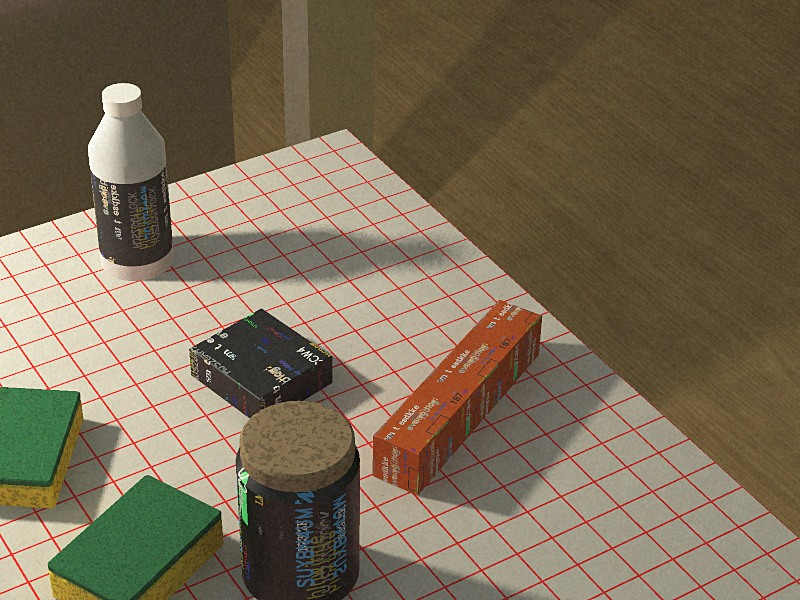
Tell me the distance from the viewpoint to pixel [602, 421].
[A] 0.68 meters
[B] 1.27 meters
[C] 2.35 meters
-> [B]
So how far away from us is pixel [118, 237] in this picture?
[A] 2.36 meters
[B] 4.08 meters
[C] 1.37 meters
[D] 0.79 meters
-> [C]
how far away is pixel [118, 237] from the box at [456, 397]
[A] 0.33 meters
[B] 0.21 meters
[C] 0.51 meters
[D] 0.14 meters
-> [A]
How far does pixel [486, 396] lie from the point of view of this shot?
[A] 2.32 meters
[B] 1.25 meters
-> [B]
